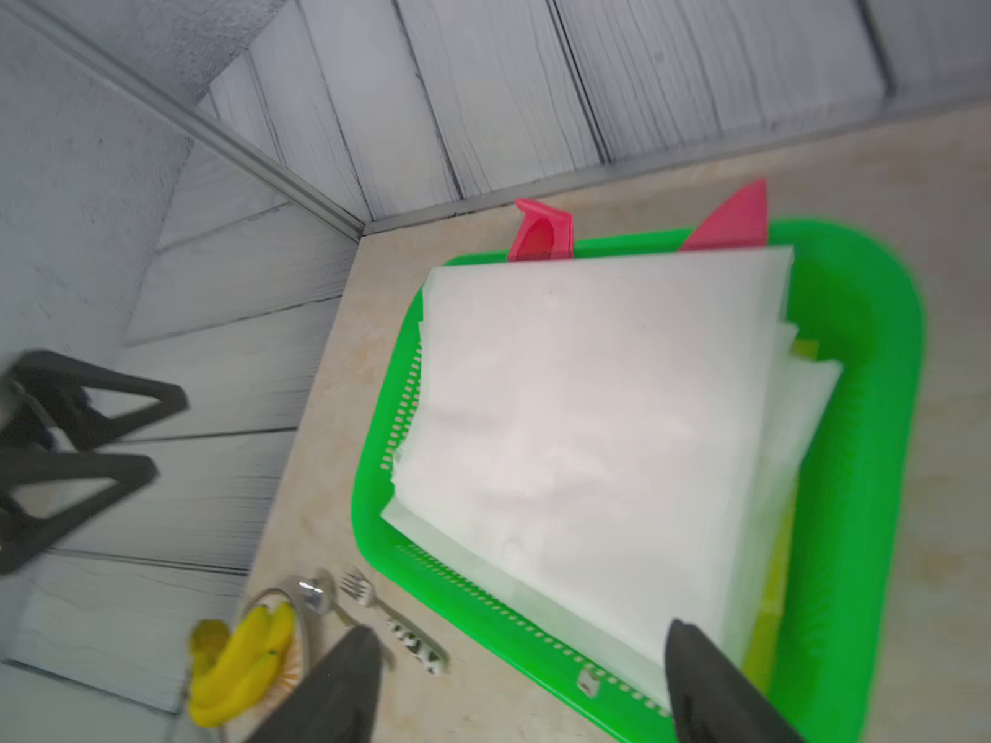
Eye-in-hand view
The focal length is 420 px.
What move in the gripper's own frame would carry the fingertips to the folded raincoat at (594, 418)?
right 40 mm, down 35 mm, forward 150 mm
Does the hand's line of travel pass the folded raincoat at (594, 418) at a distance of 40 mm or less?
no
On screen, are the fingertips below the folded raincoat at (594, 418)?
yes
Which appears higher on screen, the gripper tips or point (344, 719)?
the gripper tips
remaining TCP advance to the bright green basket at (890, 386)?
~104 mm
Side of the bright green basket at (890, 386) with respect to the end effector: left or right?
right
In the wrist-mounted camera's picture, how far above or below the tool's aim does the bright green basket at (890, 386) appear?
up 8 mm
